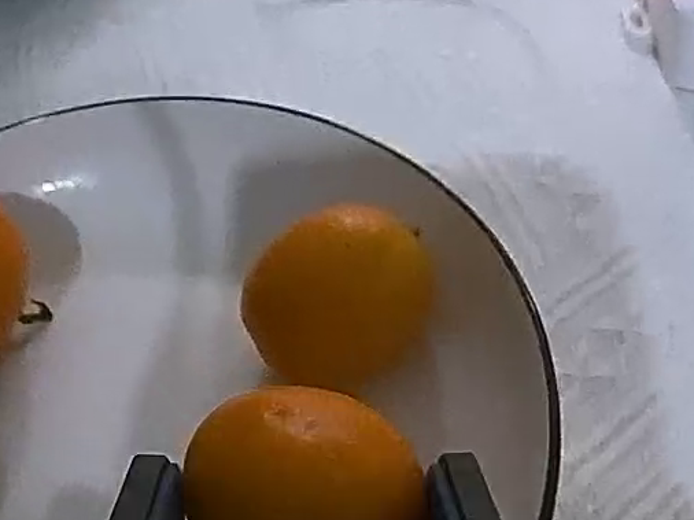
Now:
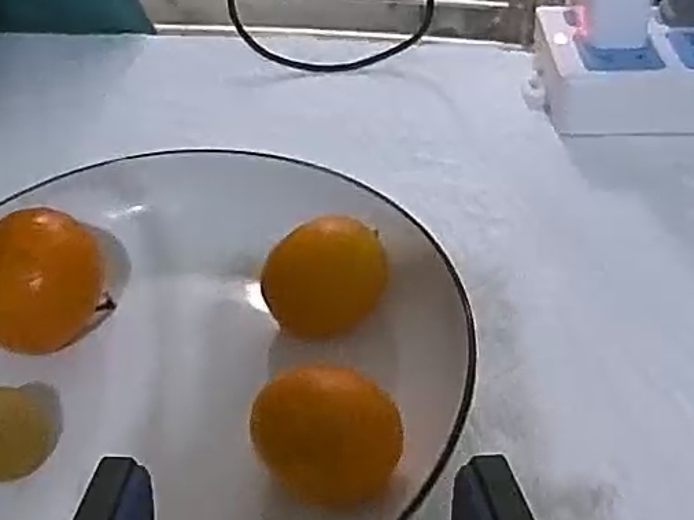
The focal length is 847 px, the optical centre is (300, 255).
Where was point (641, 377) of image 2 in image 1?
out of view
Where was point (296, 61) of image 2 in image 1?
out of view
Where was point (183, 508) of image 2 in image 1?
out of view
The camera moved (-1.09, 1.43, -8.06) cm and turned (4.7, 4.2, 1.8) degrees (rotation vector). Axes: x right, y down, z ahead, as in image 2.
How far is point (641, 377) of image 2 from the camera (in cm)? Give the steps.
In image 1: out of view, so can't triangulate
Depth by eye ≈ 22.7 cm
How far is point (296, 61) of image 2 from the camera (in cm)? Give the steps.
In image 1: out of view, so can't triangulate
Depth by eye ≈ 38.5 cm
